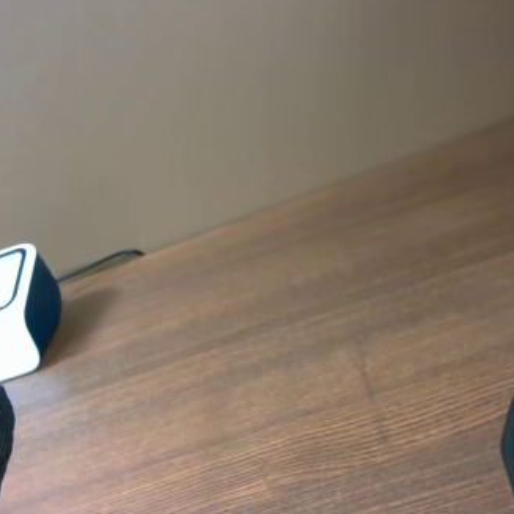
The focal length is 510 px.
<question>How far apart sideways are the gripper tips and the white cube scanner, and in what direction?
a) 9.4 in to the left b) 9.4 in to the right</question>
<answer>a)</answer>
